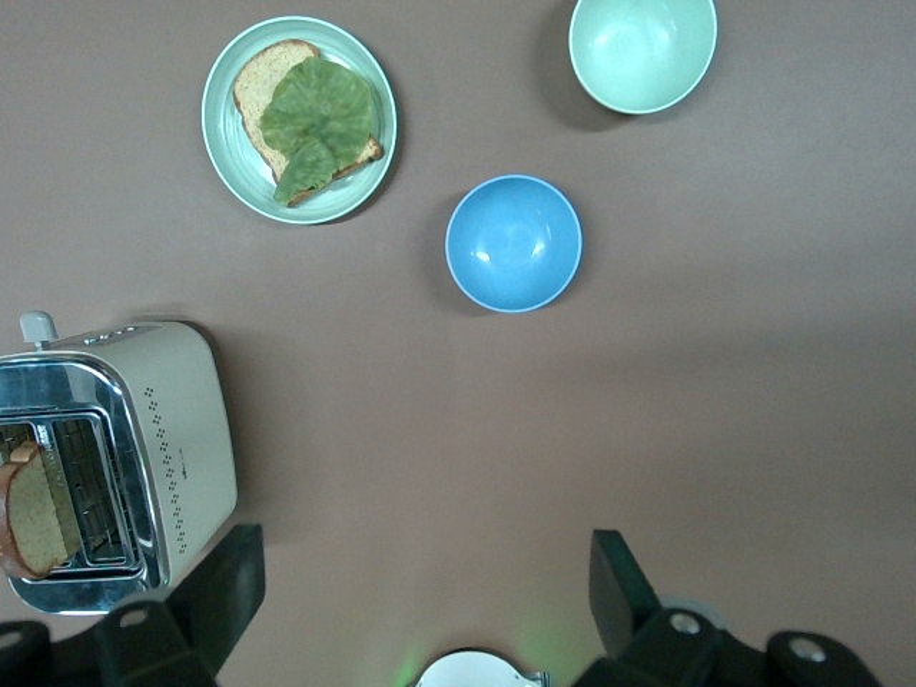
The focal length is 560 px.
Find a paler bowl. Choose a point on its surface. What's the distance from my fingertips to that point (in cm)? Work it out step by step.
Where the fingertips would meet: pixel (427, 559), depth ≈ 16.4 cm
Paler bowl: pixel (644, 50), depth ≈ 54.8 cm
Forward = object depth - fingertip depth = 54.8 - 16.4 = 38.4 cm
Right of the fingertips ≈ 19.2 cm
Down from the fingertips ≈ -36.0 cm
Total distance = sqrt(forward^2 + right^2 + down^2) = sqrt(38.4^2 + 19.2^2 + (-36.0)^2) = 56.0 cm
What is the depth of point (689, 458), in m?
0.650
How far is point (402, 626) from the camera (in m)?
0.710
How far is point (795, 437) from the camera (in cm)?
64.1
